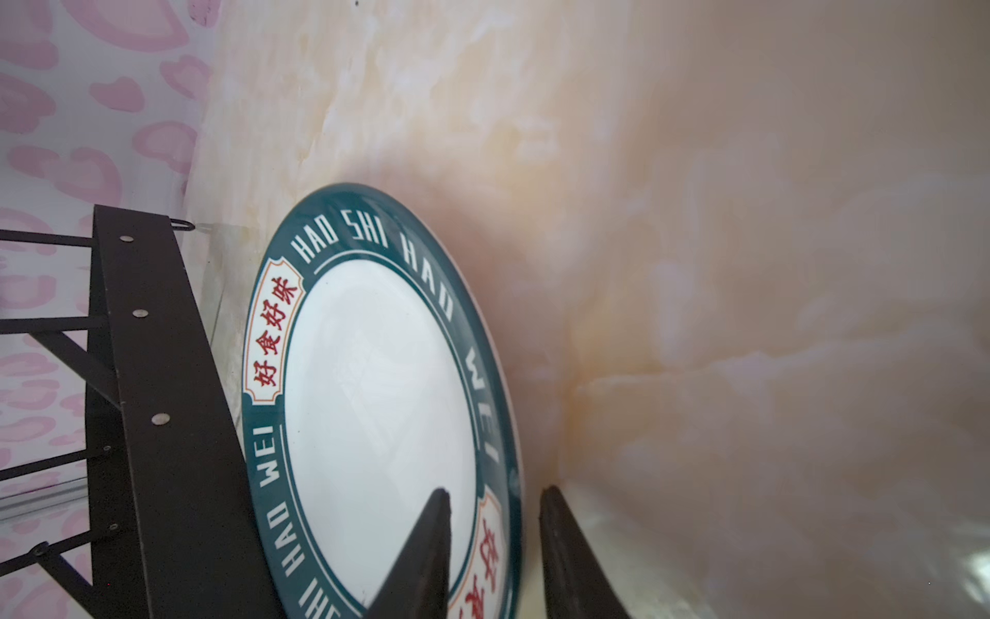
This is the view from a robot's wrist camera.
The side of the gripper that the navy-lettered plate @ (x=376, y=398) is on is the left.
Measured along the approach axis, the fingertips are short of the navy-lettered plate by 6.2 centimeters.
